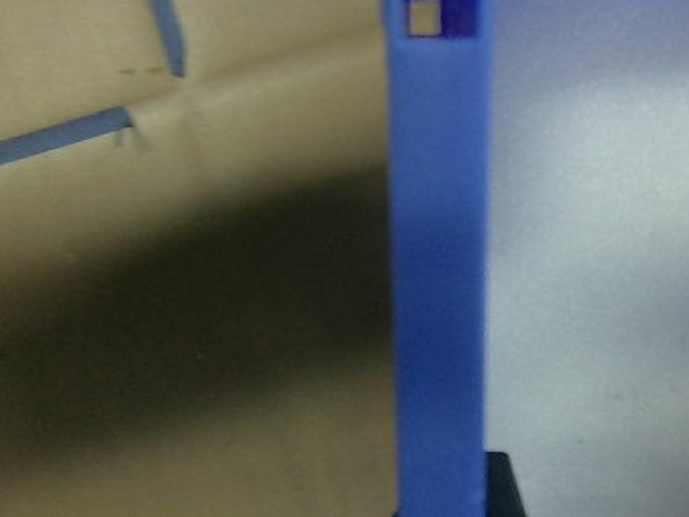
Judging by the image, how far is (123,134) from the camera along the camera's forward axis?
32.8 centimetres

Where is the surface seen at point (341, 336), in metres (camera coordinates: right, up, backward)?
(-0.001, -0.036, -0.342)

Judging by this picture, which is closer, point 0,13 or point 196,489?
point 0,13

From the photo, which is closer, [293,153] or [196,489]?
[293,153]

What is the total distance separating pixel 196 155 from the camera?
0.329m

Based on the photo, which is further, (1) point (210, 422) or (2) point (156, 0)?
(1) point (210, 422)

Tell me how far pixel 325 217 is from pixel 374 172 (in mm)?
30

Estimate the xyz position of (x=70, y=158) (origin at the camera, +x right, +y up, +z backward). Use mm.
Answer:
(-119, 44, -330)

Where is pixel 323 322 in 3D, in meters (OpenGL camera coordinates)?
(-0.009, -0.029, -0.341)

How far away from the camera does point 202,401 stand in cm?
34.8

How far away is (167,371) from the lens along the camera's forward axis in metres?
0.346

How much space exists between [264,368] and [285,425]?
3.0 cm

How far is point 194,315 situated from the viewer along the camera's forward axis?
0.342 metres

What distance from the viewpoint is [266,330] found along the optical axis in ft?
1.123

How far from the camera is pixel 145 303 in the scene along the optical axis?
1.118 feet

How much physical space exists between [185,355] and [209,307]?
25 millimetres

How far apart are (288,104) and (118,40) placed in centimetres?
7.6

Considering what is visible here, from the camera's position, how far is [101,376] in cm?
34.7

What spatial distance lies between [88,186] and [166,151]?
0.038 meters

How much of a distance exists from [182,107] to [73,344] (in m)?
0.119

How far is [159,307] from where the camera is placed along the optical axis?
341 millimetres
